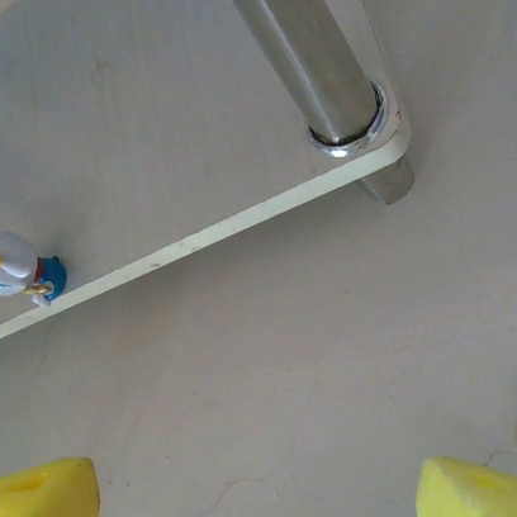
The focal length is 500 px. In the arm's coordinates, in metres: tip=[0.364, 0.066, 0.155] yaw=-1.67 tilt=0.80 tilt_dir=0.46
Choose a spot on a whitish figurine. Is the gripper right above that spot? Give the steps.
Whitish figurine: pixel (4, 265)
Spot straight below the gripper: (412, 435)
Offset right in the picture: about -0.142 m
Offset up in the picture: about 0.069 m
Picture right, in the arm's axes = (cos(yaw), sin(yaw)) = (cos(-1.67), sin(-1.67)) = (-0.099, -0.995)
Picture up, in the arm's axes = (-sin(yaw), cos(yaw)) = (0.995, -0.099)
Move = offset right * picture right + offset up * picture up = -0.142 * (-0.099, -0.995) + 0.069 * (0.995, -0.099) = (0.083, 0.134) m
Target = tip + move = (0.364, 0.066) + (0.083, 0.134) = (0.447, 0.200) m
Length of the move = sqrt(0.083^2 + 0.134^2) = 0.158 m
Lined up (within 0.02 m)? 0.158 >= 0.02, so no
